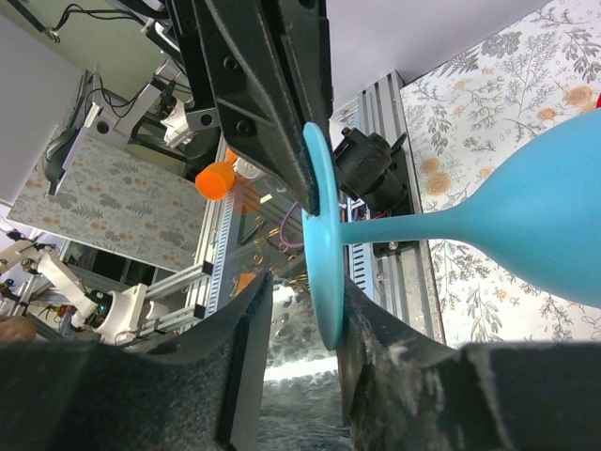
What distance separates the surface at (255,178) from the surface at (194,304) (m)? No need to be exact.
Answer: About 0.33m.
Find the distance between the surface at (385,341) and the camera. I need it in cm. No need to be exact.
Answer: About 8cm.
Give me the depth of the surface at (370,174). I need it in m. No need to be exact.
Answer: About 0.49m.
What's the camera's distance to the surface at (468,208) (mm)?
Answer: About 129mm.
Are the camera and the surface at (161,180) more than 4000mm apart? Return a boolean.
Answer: False
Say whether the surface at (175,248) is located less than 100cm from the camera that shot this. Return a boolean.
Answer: False
